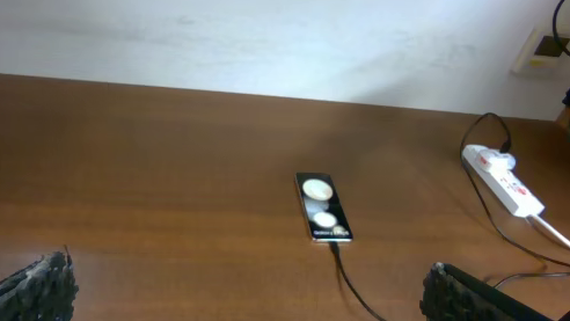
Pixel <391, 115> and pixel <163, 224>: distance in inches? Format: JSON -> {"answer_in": 26.8}
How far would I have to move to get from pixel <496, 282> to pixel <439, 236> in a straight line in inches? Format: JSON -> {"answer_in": 4.1}
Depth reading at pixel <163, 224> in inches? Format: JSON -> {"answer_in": 22.8}
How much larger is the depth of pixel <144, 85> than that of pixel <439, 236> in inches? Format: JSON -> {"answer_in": 8.7}
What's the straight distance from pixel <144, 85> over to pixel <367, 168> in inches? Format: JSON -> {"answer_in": 22.4}
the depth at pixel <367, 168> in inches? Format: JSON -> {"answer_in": 31.6}
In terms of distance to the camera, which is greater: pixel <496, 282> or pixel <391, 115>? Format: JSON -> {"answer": "pixel <391, 115>"}
